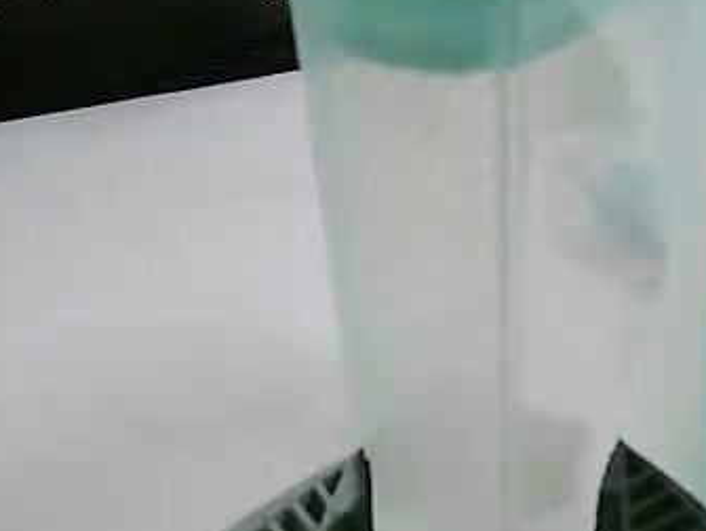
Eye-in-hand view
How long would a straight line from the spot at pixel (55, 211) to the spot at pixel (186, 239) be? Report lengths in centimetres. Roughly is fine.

~6 cm.

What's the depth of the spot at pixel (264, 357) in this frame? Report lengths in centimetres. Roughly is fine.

~33 cm.

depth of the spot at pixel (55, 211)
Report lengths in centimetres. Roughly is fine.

~41 cm.

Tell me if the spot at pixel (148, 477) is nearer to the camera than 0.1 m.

No.

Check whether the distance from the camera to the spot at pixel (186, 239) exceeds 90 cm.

No.

